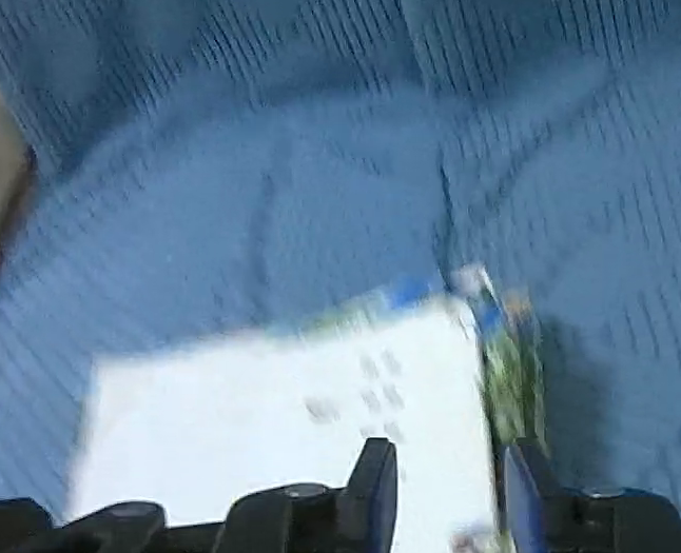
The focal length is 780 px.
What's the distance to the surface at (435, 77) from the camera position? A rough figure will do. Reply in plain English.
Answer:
The camera is 473 mm from the surface at (435, 77).
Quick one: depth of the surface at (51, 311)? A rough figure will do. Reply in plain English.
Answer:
It's 512 mm away.
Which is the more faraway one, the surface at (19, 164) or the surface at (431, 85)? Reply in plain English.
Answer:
The more distant is the surface at (19, 164).
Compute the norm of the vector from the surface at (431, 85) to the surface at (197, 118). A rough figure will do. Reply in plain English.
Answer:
Looks like 208 mm.
